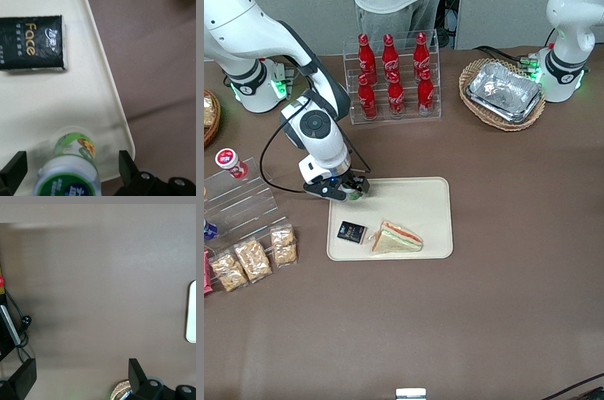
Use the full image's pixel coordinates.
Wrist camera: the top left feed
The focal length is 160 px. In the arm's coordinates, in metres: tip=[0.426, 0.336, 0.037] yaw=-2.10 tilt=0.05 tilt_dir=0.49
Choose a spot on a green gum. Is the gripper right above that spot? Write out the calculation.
Green gum: pixel (70, 169)
Where the gripper would land: (74, 152)
Gap right in the image ≈ 0.002 m
Gap up in the image ≈ 0.007 m (measured in the arm's xy plane; from this camera angle, the point appears below the landing spot)
Image right, in the arm's axes = (cos(yaw), sin(yaw)) = (cos(-2.10), sin(-2.10)) = (-0.505, -0.863)
Image up, in the arm's axes = (-sin(yaw), cos(yaw)) = (0.863, -0.505)
Move = gap right × image right + gap up × image up = 0.002 × (-0.505, -0.863) + 0.007 × (0.863, -0.505) = (0.005, -0.005) m
New position = tip + move = (0.426, 0.336) + (0.005, -0.005) = (0.431, 0.331) m
Distance to move = √(0.005² + (-0.005)²) = 0.007 m
Lined up (within 0.02 m)? 0.007 < 0.02, so yes
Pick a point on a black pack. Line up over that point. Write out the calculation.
Black pack: pixel (29, 43)
Where the gripper would land: (74, 152)
Gap right in the image ≈ -0.044 m
Gap up in the image ≈ 0.110 m
Image right, in the arm's axes = (cos(yaw), sin(yaw)) = (cos(-2.10), sin(-2.10)) = (-0.505, -0.863)
Image up, in the arm's axes = (-sin(yaw), cos(yaw)) = (0.863, -0.505)
Move = gap right × image right + gap up × image up = -0.044 × (-0.505, -0.863) + 0.110 × (0.863, -0.505) = (0.117, -0.018) m
New position = tip + move = (0.426, 0.336) + (0.117, -0.018) = (0.543, 0.318) m
Distance to move = √(0.117² + (-0.018)²) = 0.118 m
Lined up to begin with (within 0.02 m)? 0.118 ≥ 0.02, so no
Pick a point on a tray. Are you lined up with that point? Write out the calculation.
Tray: pixel (13, 119)
Where the gripper would land: (74, 152)
Gap right in the image ≈ -0.082 m
Gap up in the image ≈ 0.025 m
Image right, in the arm's axes = (cos(yaw), sin(yaw)) = (cos(-2.10), sin(-2.10)) = (-0.505, -0.863)
Image up, in the arm's axes = (-sin(yaw), cos(yaw)) = (0.863, -0.505)
Move = gap right × image right + gap up × image up = -0.082 × (-0.505, -0.863) + 0.025 × (0.863, -0.505) = (0.063, 0.058) m
New position = tip + move = (0.426, 0.336) + (0.063, 0.058) = (0.489, 0.394) m
Distance to move = √(0.063² + 0.058²) = 0.086 m
Lined up (within 0.02 m)? 0.086 ≥ 0.02, so no
